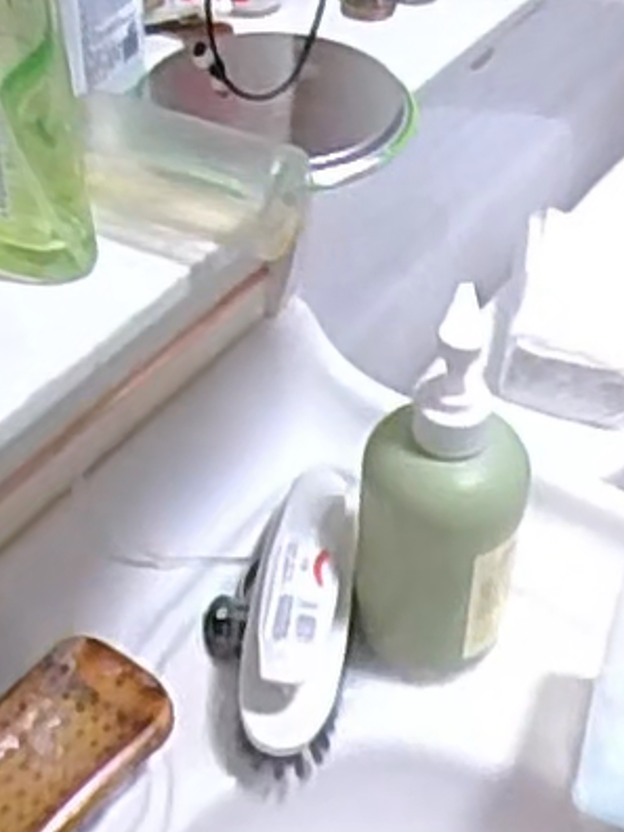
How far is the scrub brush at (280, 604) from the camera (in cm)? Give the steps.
Opposite edges: (305, 472), (286, 780)
Real size across the line of sight ≈ 13.9 cm
Size in pixels = √((305 − 286)² + (780 − 472)²) = 309 px
Focal length ≈ 1340 px
Distance = focal length × real size / size in pixels = 1340 × 13.9 / 309 = 60.3 cm
